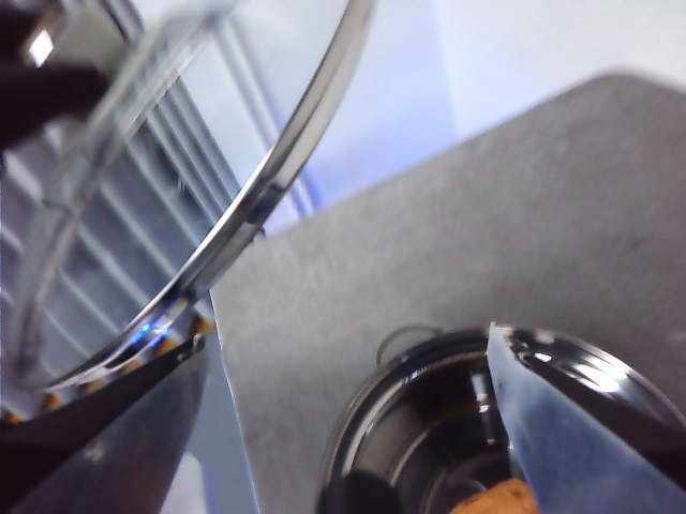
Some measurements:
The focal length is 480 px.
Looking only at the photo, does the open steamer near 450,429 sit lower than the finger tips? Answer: Yes.
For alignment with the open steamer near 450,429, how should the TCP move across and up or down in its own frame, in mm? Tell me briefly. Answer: Move 86 millimeters to the right and 220 millimeters down.
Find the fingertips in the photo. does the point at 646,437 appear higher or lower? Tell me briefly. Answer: In the photo, the point at 646,437 appears lower than the fingertips.
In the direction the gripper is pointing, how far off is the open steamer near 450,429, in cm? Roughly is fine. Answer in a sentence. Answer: Measured along the approach axis, the fingertips are short of the open steamer near 450,429 by 22 centimeters.
